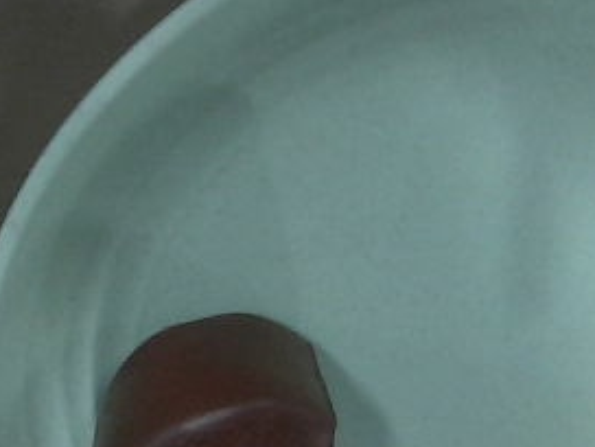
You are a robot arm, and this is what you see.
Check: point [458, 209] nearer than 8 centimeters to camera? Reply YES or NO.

NO

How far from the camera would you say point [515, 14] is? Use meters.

0.180 meters

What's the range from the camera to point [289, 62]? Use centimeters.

17.6 centimeters

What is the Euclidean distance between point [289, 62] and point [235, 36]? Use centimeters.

1.6 centimeters

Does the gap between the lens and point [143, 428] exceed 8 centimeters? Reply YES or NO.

YES

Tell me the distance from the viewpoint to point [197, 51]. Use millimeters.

161 millimeters

